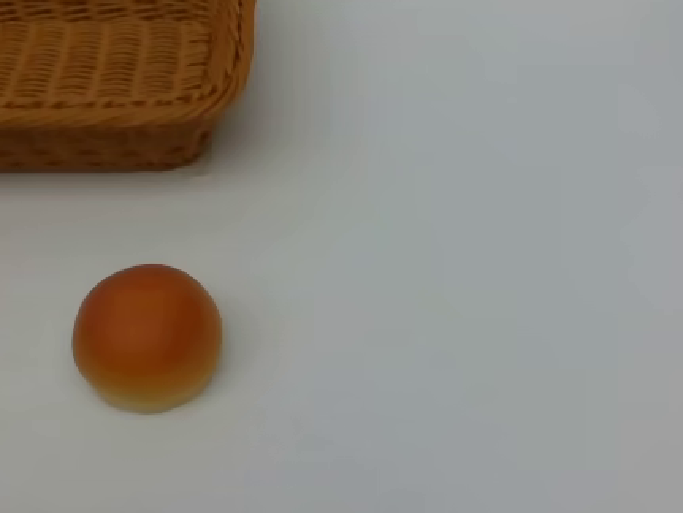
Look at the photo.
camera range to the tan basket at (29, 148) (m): 0.520
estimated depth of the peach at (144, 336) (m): 0.411
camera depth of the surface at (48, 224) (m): 0.519
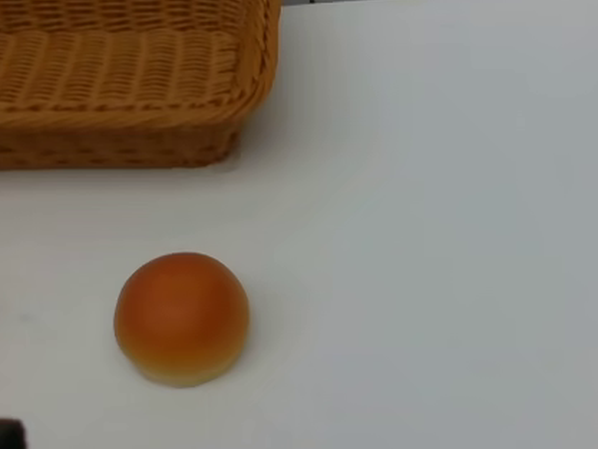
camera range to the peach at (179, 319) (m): 0.414
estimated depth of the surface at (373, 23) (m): 0.661
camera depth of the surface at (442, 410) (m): 0.428
